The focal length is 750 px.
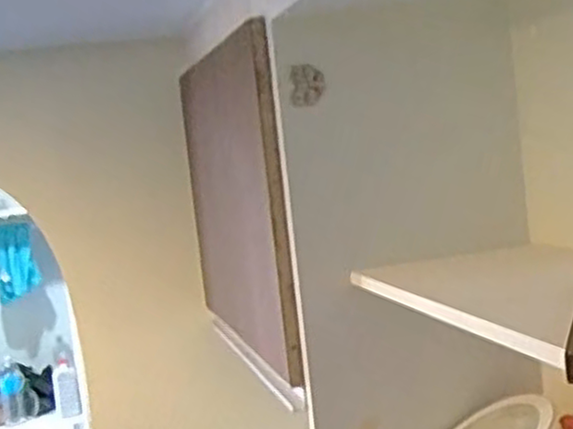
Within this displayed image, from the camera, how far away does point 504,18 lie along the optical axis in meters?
1.010

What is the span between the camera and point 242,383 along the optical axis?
1620 millimetres

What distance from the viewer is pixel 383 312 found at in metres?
1.013

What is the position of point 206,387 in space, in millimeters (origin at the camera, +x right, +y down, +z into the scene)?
(-170, 371, 1591)

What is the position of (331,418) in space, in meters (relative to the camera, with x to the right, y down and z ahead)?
(0.061, 0.274, 1.008)

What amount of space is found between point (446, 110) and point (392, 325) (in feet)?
0.987

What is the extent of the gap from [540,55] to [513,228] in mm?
237

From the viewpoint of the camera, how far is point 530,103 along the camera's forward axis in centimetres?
102.7

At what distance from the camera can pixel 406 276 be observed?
1015 millimetres

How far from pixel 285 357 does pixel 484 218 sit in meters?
0.334

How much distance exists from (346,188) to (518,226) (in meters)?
0.250

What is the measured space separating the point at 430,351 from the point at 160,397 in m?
0.726

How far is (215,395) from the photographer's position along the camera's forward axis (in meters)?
1.598

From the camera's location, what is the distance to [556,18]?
3.294 ft

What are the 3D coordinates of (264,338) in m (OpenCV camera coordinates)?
(-0.032, 0.181, 1.086)

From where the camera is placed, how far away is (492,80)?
40.25 inches

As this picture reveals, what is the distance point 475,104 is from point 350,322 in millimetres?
342

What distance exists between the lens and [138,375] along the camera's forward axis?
1541mm
